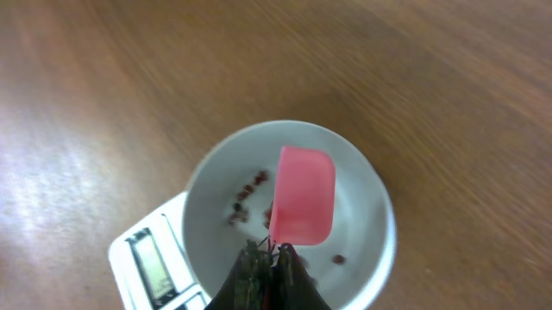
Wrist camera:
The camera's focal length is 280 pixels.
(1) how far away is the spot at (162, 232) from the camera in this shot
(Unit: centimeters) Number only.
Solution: 23.5
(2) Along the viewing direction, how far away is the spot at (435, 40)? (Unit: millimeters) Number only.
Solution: 303
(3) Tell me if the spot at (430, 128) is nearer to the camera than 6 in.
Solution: No
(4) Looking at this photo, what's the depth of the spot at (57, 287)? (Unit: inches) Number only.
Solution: 9.9
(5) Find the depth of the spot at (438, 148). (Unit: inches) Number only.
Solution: 9.9
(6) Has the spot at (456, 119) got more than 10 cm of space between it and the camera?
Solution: Yes
